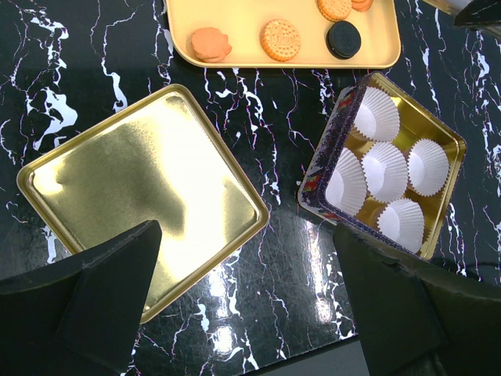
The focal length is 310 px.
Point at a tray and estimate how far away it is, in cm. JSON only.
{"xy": [155, 160], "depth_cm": 30.4}
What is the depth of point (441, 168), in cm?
39.2
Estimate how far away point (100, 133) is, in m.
0.29
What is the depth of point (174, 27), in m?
0.32
